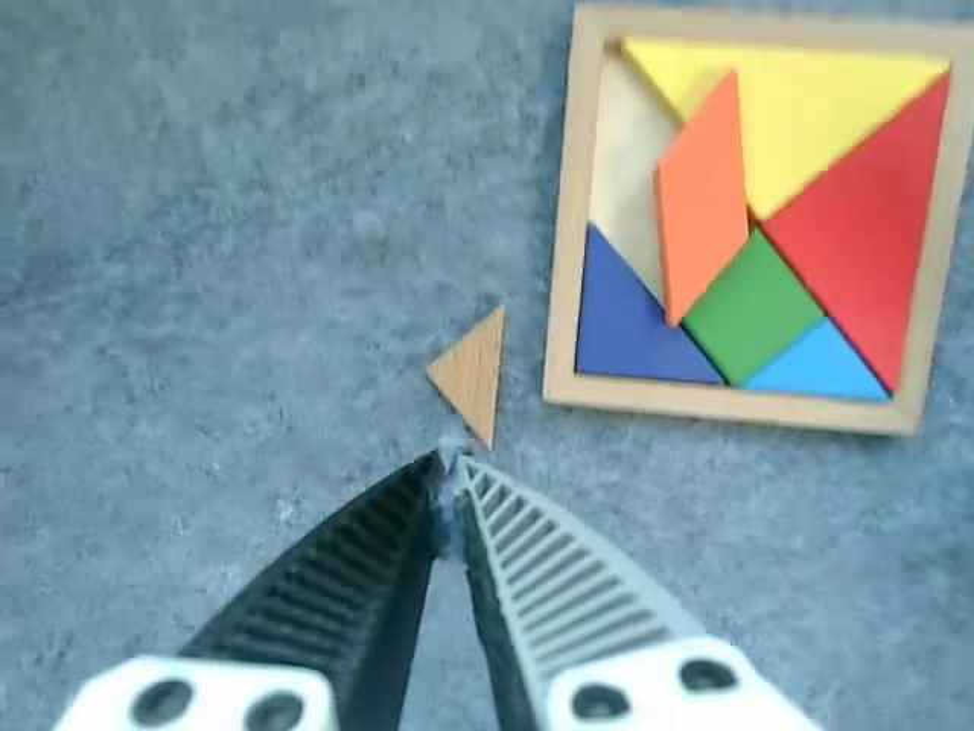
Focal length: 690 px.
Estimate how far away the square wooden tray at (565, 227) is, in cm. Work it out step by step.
Actual size ≈ 12.2 cm
Opposite edges: (557, 200), (954, 232)
Size in pixels = √((954 − 557)² + (232 − 200)²) = 398 px
Distance = focal length × actual size / size in pixels = 690 × 12.2 / 398 = 21.2 cm
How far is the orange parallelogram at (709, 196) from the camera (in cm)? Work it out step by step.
Actual size ≈ 2.7 cm
Opposite edges: (657, 201), (745, 194)
Size in pixels = √((745 − 657)² + (201 − 194)²) = 88 px
Distance = focal length × actual size / size in pixels = 690 × 2.7 / 88 = 21.2 cm
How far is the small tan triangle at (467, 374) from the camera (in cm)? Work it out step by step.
Actual size ≈ 2.4 cm
Opposite edges: (426, 370), (497, 377)
Size in pixels = √((497 − 426)² + (377 − 370)²) = 71 px
Distance = focal length × actual size / size in pixels = 690 × 2.4 / 71 = 23.3 cm
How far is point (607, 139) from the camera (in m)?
0.22
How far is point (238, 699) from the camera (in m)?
0.07
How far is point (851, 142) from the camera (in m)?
0.21
